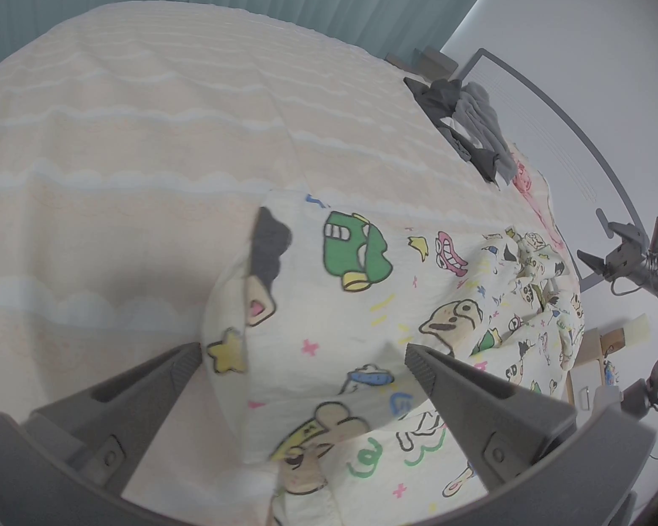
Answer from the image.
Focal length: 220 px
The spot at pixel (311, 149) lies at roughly 17.3 cm from the camera.
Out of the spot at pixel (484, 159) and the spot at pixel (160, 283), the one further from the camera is the spot at pixel (484, 159).
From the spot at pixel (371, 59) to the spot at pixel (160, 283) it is 107.3 cm.
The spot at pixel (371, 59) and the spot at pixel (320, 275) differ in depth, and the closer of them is the spot at pixel (320, 275).
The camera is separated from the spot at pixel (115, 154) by 8.8 cm.
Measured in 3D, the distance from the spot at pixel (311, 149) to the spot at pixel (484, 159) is 44.1 cm.
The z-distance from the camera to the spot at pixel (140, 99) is 11.3 cm.
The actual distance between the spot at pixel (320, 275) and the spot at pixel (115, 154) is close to 14.9 cm.
